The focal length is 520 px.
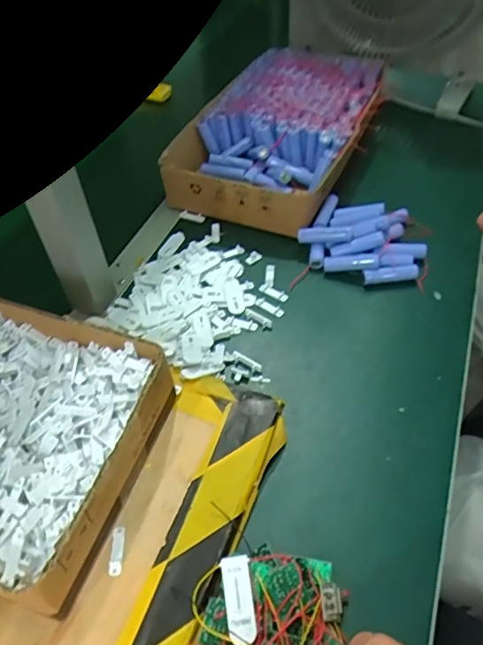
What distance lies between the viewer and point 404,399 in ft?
1.66

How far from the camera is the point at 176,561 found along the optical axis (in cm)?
40.6

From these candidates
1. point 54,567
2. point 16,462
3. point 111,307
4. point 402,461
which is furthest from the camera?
point 111,307

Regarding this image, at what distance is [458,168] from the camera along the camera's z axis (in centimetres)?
82.9

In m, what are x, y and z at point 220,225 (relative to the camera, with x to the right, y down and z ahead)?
(-0.028, -0.129, 0.688)

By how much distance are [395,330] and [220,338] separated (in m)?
0.19

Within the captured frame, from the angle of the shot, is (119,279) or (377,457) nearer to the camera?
(377,457)

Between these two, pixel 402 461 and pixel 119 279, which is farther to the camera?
pixel 119 279

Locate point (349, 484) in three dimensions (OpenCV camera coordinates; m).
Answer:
(0.094, 0.141, 0.450)

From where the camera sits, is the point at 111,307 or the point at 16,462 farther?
the point at 111,307

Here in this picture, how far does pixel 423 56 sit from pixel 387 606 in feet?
2.74

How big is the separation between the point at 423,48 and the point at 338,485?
2.463 ft

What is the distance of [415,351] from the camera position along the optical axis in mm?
550

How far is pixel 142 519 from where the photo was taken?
43.0 cm

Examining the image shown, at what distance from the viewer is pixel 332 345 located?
22.05 inches

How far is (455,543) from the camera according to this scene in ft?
2.00

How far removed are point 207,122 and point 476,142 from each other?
421 millimetres

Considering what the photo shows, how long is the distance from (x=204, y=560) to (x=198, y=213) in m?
0.45

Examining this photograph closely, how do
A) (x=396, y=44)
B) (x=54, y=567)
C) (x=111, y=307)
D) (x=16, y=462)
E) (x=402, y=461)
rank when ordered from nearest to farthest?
(x=54, y=567)
(x=16, y=462)
(x=402, y=461)
(x=111, y=307)
(x=396, y=44)

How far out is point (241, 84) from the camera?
818mm

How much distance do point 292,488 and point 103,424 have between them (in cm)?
17.3

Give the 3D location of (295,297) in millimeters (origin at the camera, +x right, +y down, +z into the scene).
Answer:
(62, -29, 599)

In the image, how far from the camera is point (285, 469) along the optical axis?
46.8 cm
